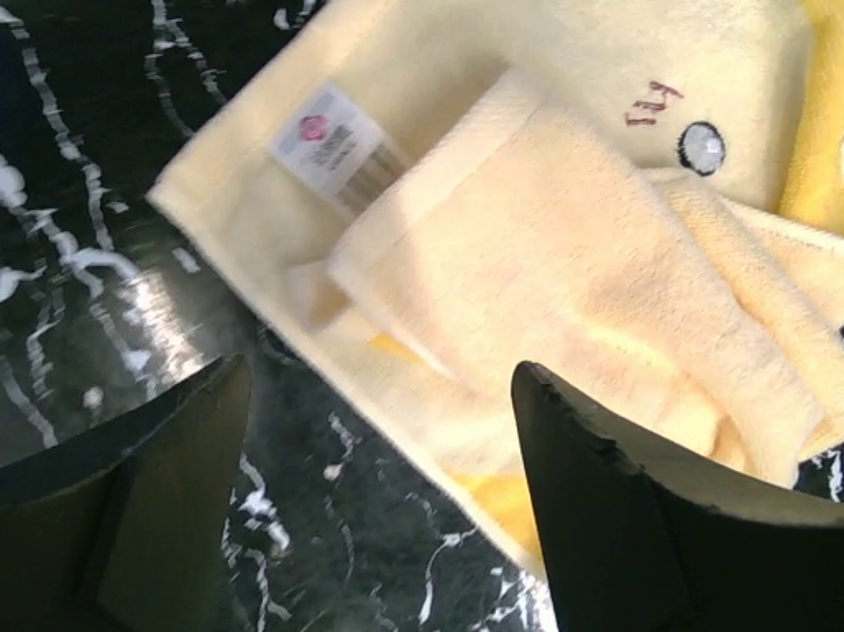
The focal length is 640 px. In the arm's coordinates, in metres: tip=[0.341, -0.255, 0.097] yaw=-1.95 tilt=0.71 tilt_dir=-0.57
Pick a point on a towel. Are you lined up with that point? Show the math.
Towel: at (678, 28)
Where the gripper would land, going straight down: (350, 323)
Error right in the image ≈ 0.117 m
Error up in the image ≈ 0.101 m
Image right, in the arm's axes = (cos(yaw), sin(yaw)) = (cos(-1.95), sin(-1.95)) = (-0.370, -0.929)
Image up, in the arm's axes = (-sin(yaw), cos(yaw)) = (0.929, -0.370)
Move = error right * image right + error up * image up = 0.117 * (-0.370, -0.929) + 0.101 * (0.929, -0.370) = (0.051, -0.146) m
Target = tip + move = (0.341, -0.255) + (0.051, -0.146) = (0.392, -0.401) m
Distance to move = sqrt(0.051^2 + (-0.146)^2) = 0.155 m
Lined up (within 0.02 m)? 0.155 >= 0.02, so no
